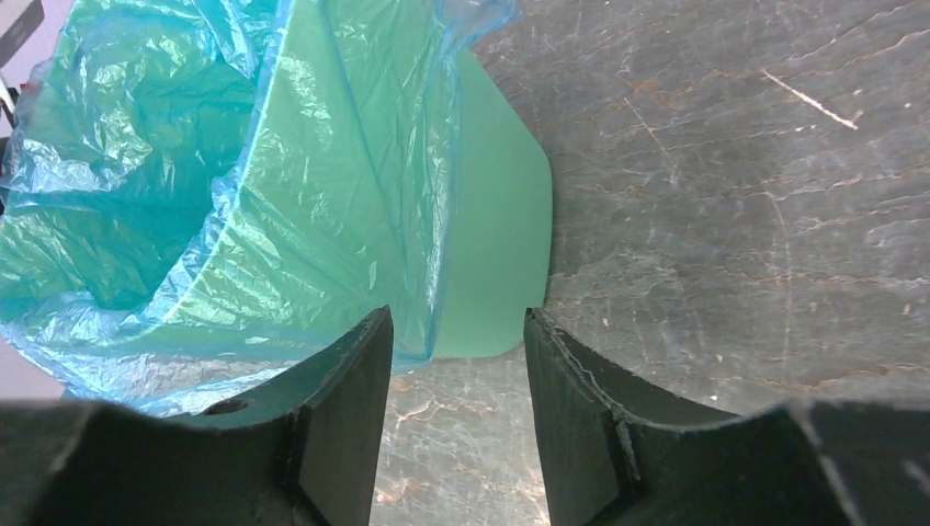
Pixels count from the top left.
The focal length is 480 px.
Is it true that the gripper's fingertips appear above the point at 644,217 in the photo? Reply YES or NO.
NO
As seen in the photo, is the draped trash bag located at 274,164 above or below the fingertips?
above
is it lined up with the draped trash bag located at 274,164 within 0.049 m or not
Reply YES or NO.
NO
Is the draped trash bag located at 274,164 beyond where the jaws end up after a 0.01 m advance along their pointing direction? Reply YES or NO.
YES
